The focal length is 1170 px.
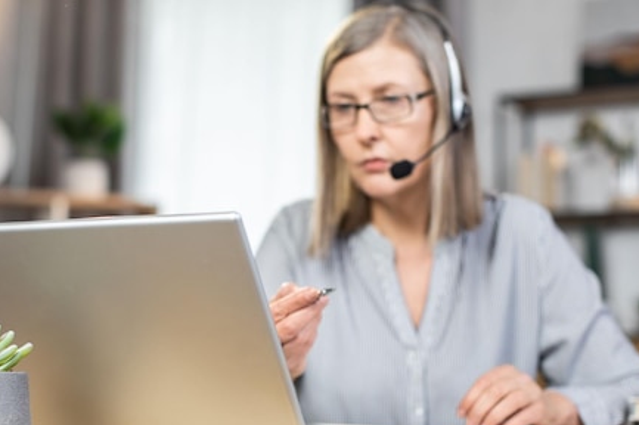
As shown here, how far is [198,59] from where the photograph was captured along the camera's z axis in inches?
197

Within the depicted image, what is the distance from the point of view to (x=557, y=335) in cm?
160

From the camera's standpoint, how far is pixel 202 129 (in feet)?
16.2

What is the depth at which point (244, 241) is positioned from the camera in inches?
34.8

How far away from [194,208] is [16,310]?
3.96 meters

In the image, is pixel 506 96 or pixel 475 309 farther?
pixel 506 96

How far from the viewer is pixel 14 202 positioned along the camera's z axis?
446 centimetres

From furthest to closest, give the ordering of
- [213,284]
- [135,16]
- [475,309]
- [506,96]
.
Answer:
[135,16] > [506,96] > [475,309] > [213,284]

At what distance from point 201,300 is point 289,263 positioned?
741mm

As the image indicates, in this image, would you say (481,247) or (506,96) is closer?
(481,247)

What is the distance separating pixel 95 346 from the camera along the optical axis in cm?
100

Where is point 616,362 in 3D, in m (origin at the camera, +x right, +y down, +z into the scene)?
(0.39, 0.20, 1.53)

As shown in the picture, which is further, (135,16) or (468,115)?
(135,16)

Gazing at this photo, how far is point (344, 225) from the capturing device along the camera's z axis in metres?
1.70

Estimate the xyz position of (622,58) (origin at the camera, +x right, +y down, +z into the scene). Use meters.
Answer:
(1.09, -0.56, 4.27)

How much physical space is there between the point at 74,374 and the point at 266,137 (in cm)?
383

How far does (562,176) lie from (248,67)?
4.71 feet

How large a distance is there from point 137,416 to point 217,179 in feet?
12.7

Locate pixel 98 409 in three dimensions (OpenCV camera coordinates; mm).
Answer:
(-198, 176, 1037)

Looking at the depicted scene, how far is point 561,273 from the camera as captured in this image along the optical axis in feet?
5.33

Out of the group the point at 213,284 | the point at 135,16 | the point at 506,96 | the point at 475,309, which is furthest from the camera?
the point at 135,16

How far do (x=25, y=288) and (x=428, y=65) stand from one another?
807 mm

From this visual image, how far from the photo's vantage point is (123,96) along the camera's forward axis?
16.4 feet
